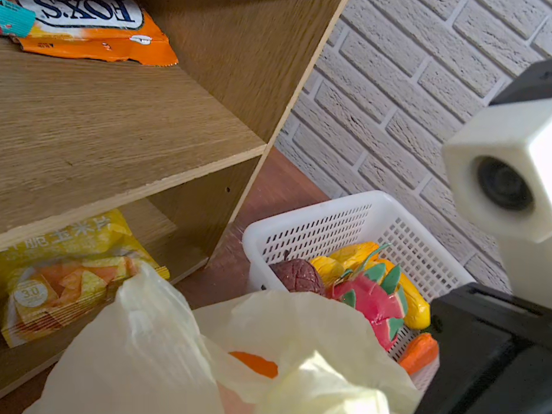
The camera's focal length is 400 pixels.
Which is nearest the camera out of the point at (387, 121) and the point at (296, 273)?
The point at (296, 273)
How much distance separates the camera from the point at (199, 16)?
0.397 m
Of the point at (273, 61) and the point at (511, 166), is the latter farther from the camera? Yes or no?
No
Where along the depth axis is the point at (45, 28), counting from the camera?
0.325 m
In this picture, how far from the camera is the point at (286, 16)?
0.356 m
